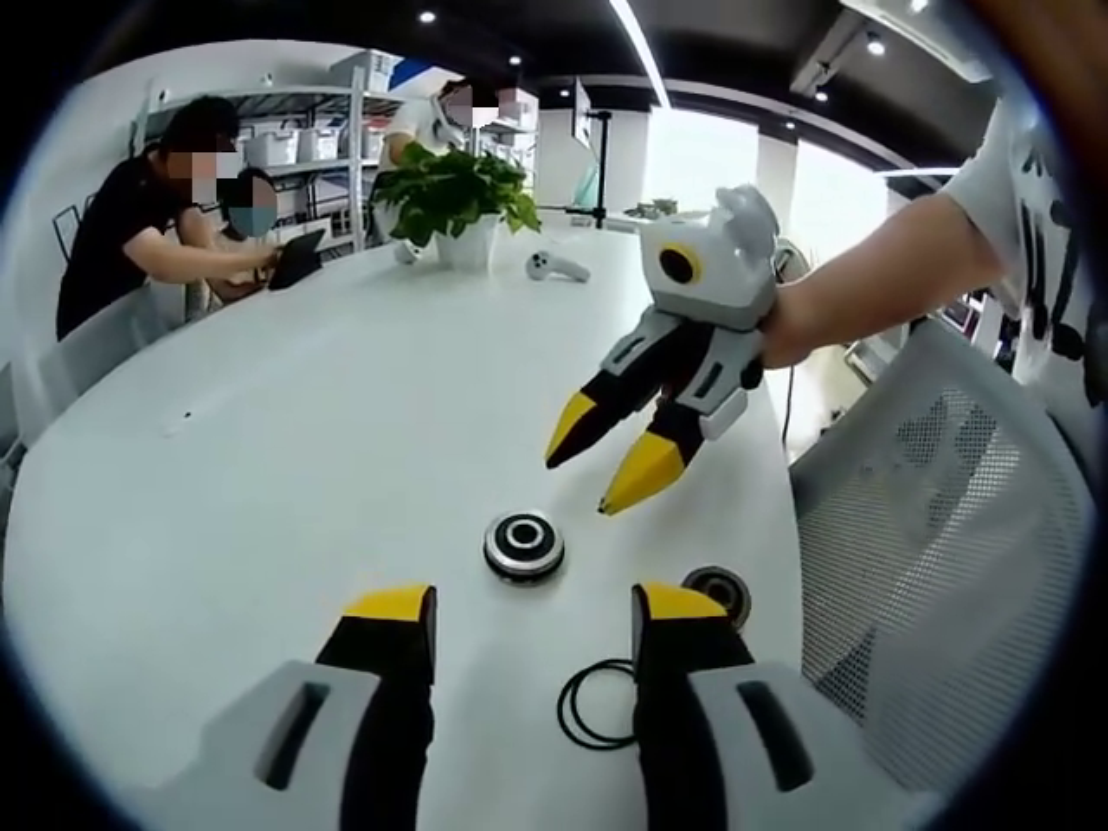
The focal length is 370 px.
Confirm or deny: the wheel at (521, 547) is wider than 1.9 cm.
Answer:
Yes.
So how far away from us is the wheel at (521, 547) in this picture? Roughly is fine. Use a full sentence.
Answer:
From the viewpoint of this photo, the wheel at (521, 547) is 18 cm away.
